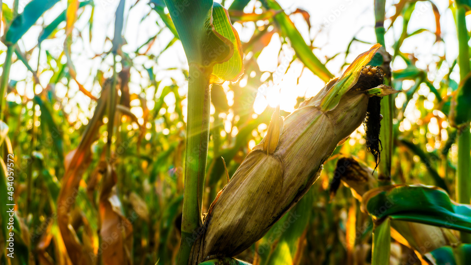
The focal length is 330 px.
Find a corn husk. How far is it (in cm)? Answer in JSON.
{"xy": [285, 164], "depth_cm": 29.7}
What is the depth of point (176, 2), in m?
0.281
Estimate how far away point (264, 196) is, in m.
0.290
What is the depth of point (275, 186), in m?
0.291
